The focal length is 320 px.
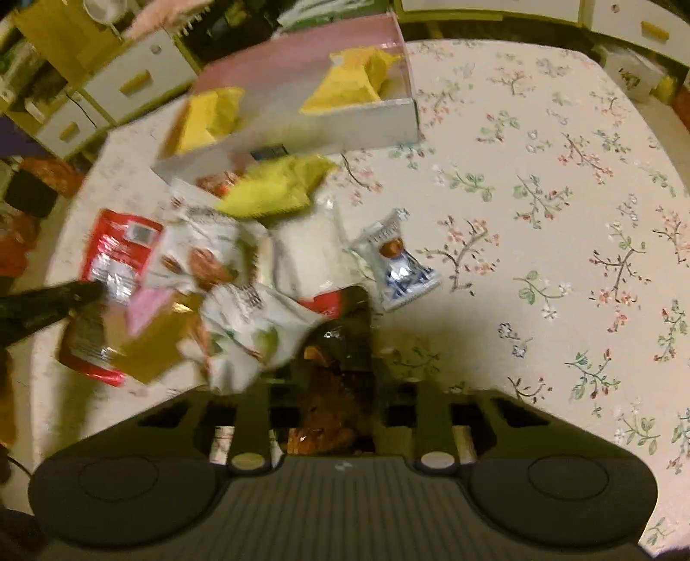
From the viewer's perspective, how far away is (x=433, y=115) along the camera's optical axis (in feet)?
0.786

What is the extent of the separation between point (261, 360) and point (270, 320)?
19 millimetres

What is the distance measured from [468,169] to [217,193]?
0.195 m

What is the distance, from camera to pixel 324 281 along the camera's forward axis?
0.623 feet

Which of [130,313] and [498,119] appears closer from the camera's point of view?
[130,313]

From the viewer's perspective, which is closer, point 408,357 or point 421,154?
point 408,357

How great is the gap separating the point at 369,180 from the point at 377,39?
0.225 m

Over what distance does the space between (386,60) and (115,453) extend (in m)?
0.331

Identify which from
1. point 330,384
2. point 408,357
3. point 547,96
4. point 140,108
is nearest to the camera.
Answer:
point 330,384

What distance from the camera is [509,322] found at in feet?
0.558

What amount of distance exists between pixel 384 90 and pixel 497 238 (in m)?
0.186

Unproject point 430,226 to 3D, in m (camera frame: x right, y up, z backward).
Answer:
(0.058, 0.044, -0.204)

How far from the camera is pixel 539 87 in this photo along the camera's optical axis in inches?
8.89

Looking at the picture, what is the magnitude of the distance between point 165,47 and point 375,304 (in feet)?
2.815

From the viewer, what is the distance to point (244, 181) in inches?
7.67

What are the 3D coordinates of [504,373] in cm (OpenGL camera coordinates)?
(9.2, -4.6, -16.1)

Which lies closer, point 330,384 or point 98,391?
point 330,384

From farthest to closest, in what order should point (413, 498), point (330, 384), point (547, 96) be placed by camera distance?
point (547, 96)
point (330, 384)
point (413, 498)

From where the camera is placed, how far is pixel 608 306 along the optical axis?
15.3 centimetres

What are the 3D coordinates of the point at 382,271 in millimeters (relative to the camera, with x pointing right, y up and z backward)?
(23, 13, -186)

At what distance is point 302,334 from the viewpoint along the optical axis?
0.141 metres

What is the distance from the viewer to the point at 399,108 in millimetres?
197

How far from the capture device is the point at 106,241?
229 mm
